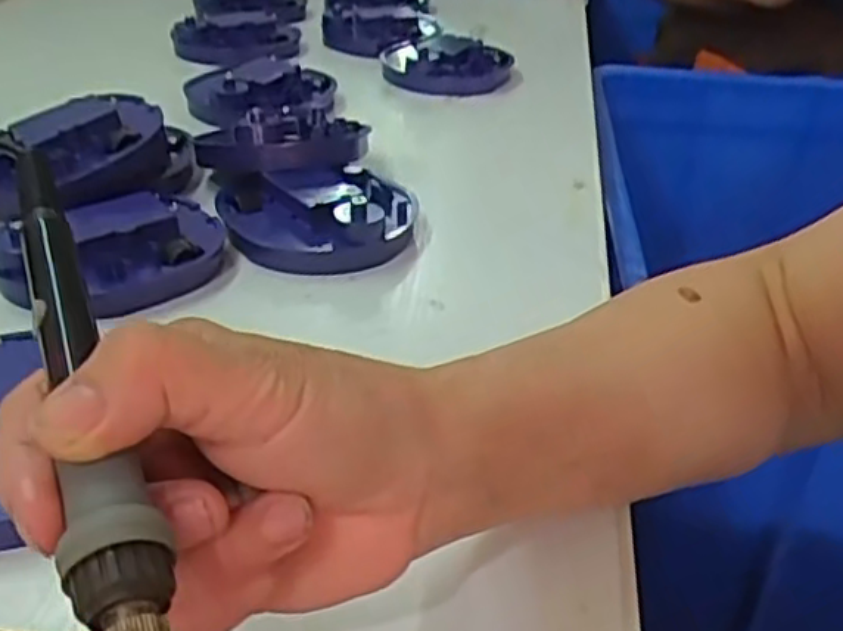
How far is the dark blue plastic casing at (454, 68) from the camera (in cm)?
76.0
